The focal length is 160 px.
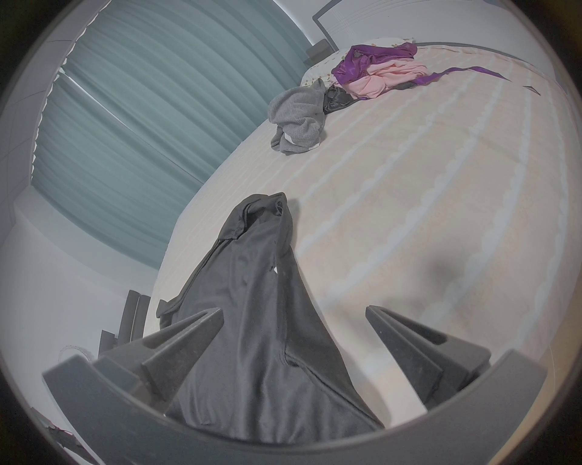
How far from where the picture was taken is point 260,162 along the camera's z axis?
1.591 ft

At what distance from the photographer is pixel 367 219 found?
170 millimetres

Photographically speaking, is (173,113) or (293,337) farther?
(173,113)

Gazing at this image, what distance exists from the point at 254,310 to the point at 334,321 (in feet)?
0.35

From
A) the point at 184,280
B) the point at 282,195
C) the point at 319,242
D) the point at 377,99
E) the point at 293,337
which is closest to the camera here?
the point at 293,337

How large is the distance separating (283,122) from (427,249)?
0.39 metres

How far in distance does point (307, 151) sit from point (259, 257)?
0.26 metres

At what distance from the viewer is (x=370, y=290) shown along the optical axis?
0.434 ft

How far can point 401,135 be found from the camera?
189 millimetres

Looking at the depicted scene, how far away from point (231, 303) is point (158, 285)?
2.564 ft

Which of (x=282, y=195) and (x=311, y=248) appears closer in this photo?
(x=311, y=248)

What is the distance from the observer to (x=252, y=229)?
0.29 meters

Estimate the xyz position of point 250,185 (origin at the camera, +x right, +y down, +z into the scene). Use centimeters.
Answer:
(-11.5, -13.5, 43.2)

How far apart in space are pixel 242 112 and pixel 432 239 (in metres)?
1.58

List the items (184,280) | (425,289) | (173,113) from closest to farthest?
(425,289) → (184,280) → (173,113)

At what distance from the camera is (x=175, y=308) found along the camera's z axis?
1.144 feet

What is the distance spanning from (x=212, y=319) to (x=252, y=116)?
1.58 meters

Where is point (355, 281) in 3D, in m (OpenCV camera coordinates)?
(0.064, 0.049, 0.145)

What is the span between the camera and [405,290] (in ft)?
0.37

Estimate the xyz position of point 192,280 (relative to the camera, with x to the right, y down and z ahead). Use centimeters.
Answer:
(-25.5, 12.5, 35.8)

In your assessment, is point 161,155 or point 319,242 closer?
point 319,242

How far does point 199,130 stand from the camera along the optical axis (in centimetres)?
111.8

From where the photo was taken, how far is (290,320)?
150mm
